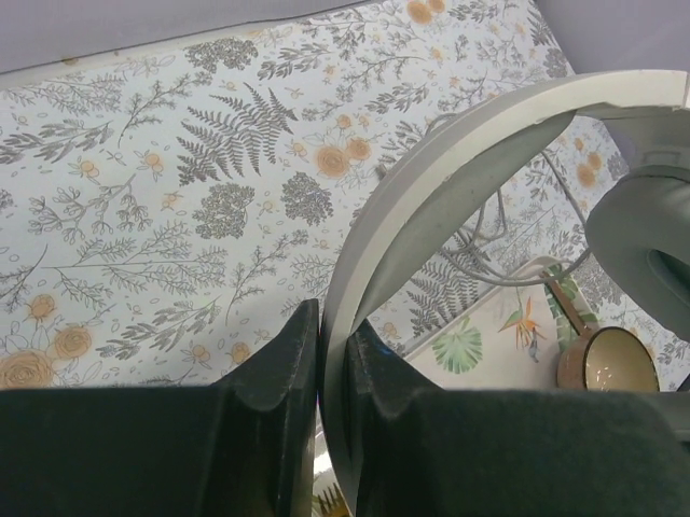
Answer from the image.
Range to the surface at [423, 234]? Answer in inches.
4.8 in
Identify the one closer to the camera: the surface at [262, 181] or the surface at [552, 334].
The surface at [262, 181]
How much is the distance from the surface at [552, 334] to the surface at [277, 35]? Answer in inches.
20.2 in
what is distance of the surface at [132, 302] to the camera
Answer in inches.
15.1 in
